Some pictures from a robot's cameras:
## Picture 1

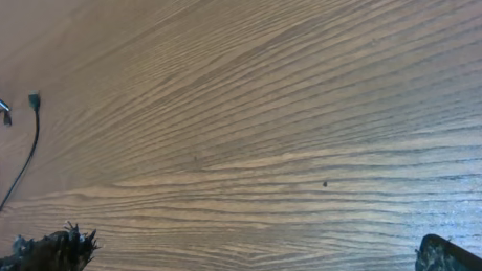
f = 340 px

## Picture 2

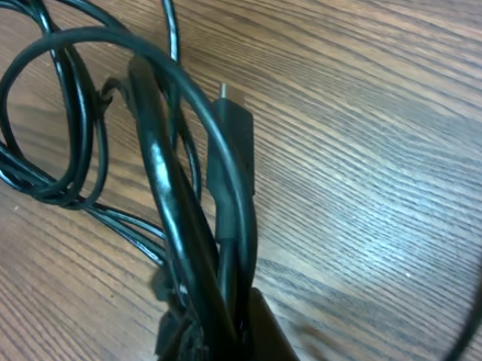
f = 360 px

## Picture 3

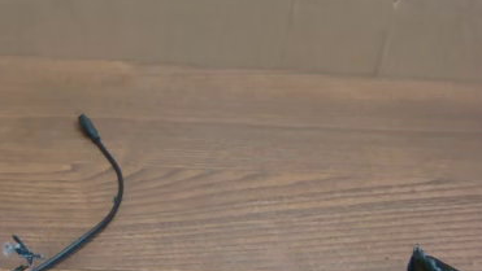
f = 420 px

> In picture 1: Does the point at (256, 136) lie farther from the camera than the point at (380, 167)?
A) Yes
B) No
A) Yes
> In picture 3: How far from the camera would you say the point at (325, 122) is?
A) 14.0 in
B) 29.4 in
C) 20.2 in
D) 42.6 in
C) 20.2 in
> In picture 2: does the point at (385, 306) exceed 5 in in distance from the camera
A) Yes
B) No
A) Yes
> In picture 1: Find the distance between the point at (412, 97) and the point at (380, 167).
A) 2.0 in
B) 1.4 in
A) 2.0 in
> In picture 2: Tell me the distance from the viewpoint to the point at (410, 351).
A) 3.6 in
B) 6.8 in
B) 6.8 in
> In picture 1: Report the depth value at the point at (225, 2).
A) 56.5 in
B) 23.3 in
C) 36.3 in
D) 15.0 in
D) 15.0 in
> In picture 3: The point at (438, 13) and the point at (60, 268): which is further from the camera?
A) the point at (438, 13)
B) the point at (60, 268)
A) the point at (438, 13)
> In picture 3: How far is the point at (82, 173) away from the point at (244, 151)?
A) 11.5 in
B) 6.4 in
B) 6.4 in
